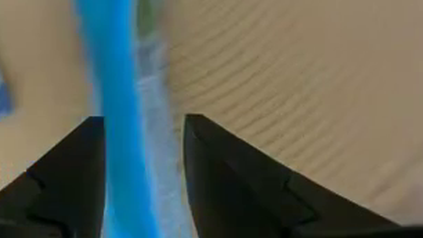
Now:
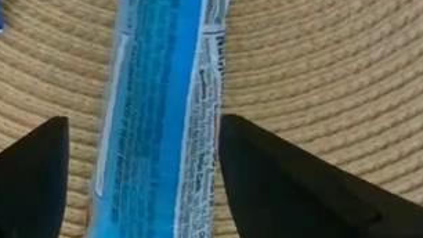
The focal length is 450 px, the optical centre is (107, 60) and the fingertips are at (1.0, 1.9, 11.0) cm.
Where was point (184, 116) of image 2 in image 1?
[146, 145]
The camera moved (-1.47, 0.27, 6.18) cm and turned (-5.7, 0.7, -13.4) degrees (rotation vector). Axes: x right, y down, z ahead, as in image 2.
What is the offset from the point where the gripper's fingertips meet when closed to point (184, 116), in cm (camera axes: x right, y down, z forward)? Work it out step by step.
In image 1: (146, 145)
Lens distortion: small
With the camera's turn undone = (146, 145) rotated by (5.7, -0.7, 13.4) degrees = (125, 106)
Shift in x = 125 - 184 = -59 px
Pixels from centre = 125 - 107 = 18 px
Depth = (focal length × move right - pixels from centre × move ahead) / shift = (450 × (-1.47) - 18 × 6.18) / (-59) = (-661.5 - 111.24) / (-59) = -772.74 / (-59) = 13.1 cm
Right of the camera = (x - centre x) × depth / focal length = (184 - 107) × 13.1 / 450 = 2.2 cm
Down from the camera = (y - centre y) × depth / focal length = (116 - 60) × 13.1 / 450 = 1.6 cm
From the fingertips = (right, down, depth) - fingertips = (2.2, 1.6, 13.1) - (1.0, 1.9, 11.0) = (1.2, -0.3, 2.1) cm
Between the fingers? no
